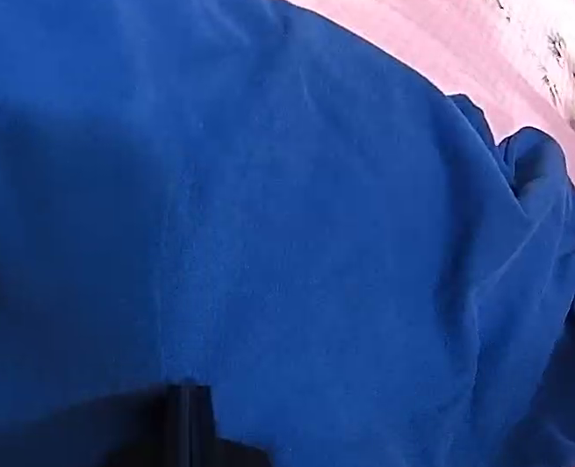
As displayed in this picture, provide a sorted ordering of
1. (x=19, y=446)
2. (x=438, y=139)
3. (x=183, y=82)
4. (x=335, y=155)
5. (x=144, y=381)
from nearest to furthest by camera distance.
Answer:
(x=19, y=446), (x=144, y=381), (x=183, y=82), (x=335, y=155), (x=438, y=139)

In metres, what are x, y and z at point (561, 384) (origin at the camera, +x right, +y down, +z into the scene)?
(0.112, 0.056, 0.190)

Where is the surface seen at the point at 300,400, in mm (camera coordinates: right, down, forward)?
(4, 39, 124)

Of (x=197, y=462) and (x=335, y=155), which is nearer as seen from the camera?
(x=197, y=462)

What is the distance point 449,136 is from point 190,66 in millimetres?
99

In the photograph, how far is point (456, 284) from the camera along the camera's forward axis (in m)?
0.17

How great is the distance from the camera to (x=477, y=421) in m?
0.17

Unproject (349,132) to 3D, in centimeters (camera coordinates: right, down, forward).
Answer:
(1.9, -2.9, 15.7)

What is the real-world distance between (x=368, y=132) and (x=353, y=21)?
0.305ft

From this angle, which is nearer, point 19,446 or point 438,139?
point 19,446

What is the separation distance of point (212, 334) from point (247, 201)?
3.5 cm

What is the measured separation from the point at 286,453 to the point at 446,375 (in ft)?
0.20

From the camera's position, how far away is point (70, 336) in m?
0.09

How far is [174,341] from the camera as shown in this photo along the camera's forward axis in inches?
4.25

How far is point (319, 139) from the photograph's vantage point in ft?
0.49

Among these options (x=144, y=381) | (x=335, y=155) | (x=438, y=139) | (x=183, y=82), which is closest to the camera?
(x=144, y=381)

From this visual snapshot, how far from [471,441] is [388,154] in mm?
98

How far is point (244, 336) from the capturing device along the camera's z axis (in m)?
0.12

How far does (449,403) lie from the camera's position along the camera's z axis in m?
0.15

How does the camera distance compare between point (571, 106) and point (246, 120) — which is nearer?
point (246, 120)

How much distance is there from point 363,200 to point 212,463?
93 millimetres

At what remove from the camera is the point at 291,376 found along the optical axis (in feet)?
0.41

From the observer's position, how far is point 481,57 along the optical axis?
308 mm
